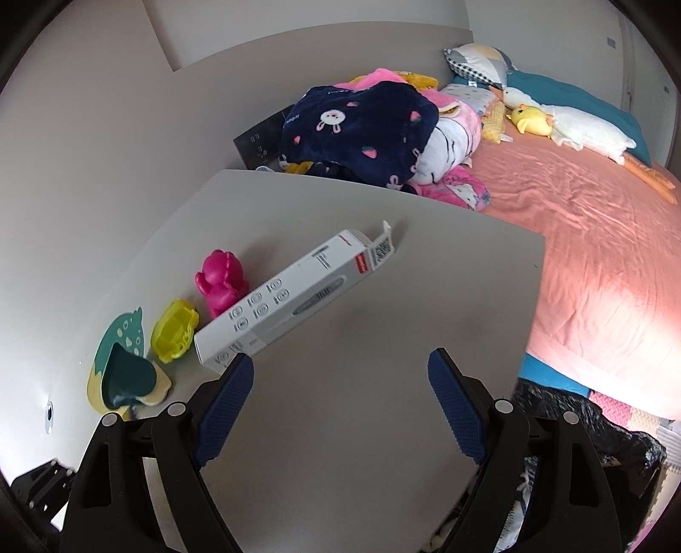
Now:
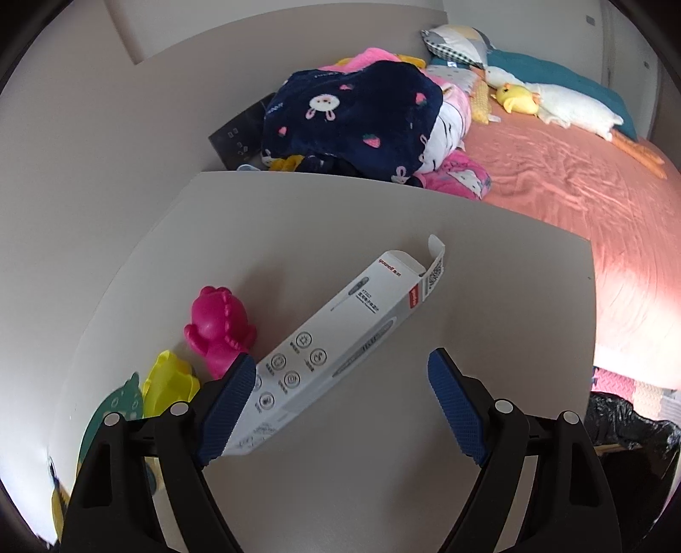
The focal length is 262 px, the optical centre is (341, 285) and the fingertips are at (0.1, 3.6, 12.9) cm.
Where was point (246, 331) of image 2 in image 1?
[241, 284]
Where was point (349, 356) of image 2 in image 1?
[306, 299]
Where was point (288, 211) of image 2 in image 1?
[288, 203]
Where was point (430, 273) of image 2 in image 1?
[376, 247]
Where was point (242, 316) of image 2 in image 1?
[239, 272]
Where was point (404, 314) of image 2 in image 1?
[354, 277]
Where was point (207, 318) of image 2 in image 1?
[212, 270]
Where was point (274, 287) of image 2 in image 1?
[267, 256]
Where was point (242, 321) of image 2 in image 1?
[239, 276]
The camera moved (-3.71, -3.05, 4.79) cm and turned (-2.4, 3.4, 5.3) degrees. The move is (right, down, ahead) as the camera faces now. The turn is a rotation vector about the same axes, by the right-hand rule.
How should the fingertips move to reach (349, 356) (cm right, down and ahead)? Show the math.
Same point in image 1: (306, 299)
Lens distortion: small
Corrected for the turn = (306, 299) rotated by (2.4, -3.4, -5.3) degrees = (291, 292)
Shift in y = 292 - 356 = -64 px
Pixels from centre = 292 - 285 = 7 px
Depth = (focal length * move down - pixels from centre * move ahead) / shift = (262 * (-3.05) - 7 * 4.79) / (-64) = (-799.1 - 33.53) / (-64) = -832.63 / (-64) = 13.0 cm
Right of the camera = (x - centre x) * depth / focal length = (349 - 341) * 13.0 / 262 = 0.4 cm
Down from the camera = (y - centre y) * depth / focal length = (356 - 285) * 13.0 / 262 = 3.5 cm
Offset = (right, down, depth) - fingertips = (0.4, 3.5, 13.0) - (0.1, 3.6, 12.9) = (0.3, -0.1, 0.1) cm
Between the fingers? yes
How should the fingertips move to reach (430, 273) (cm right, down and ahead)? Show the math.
Same point in image 1: (376, 247)
Lens distortion: small
Corrected for the turn = (376, 247) rotated by (2.4, -3.4, -5.3) degrees = (356, 234)
Shift in x = 356 - 430 = -74 px
Pixels from centre = 356 - 341 = 15 px
Depth = (focal length * move right - pixels from centre * move ahead) / shift = (262 * (-3.71) - 15 * 4.79) / (-74) = (-972.02 - 71.85) / (-74) = -1043.87 / (-74) = 14.1 cm
Right of the camera ~ 5.0 cm
Down from the camera ~ -0.7 cm
Offset = (right, down, depth) - fingertips = (5.0, -0.7, 14.1) - (0.1, 3.6, 12.9) = (4.9, -4.3, 1.2) cm
Between the fingers? no
